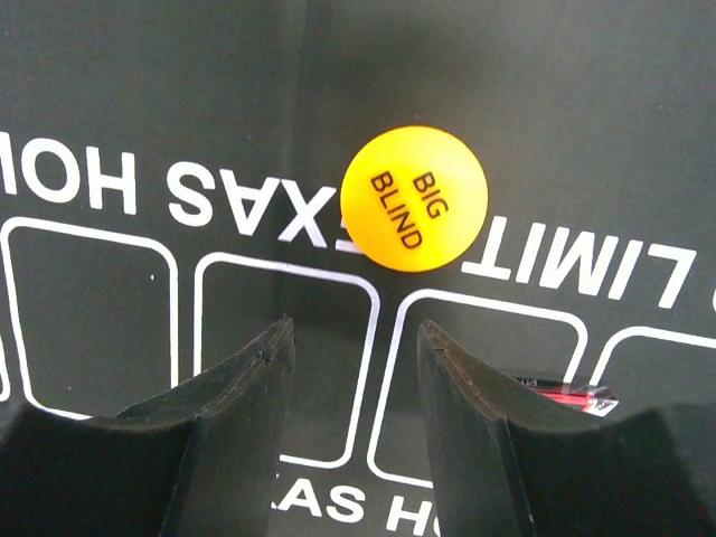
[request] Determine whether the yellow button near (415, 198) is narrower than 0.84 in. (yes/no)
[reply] No
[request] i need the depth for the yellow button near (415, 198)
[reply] Roughly 14.7 cm from the viewpoint.
